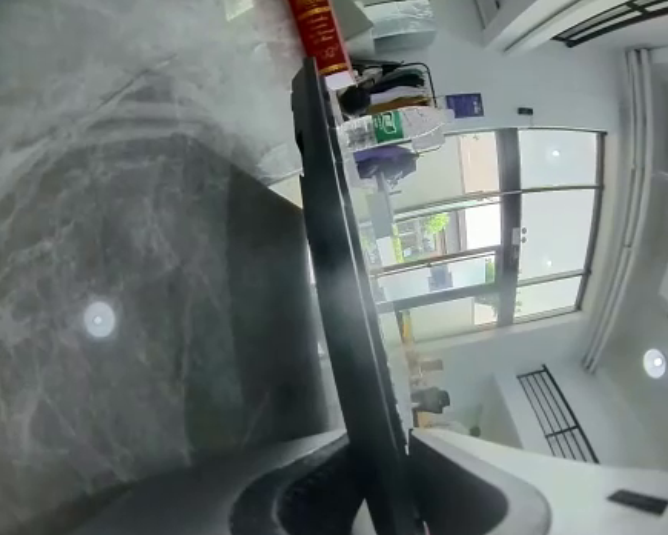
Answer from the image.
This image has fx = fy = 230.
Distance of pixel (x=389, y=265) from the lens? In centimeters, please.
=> 353.7 centimeters.
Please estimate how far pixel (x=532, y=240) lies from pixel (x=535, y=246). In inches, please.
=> 5.3 inches.
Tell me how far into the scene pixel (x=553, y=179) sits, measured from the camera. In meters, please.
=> 2.443 meters.
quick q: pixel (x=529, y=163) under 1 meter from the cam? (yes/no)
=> No.
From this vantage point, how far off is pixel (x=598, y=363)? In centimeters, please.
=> 244.4 centimeters.
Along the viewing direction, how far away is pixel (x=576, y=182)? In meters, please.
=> 2.336 meters.
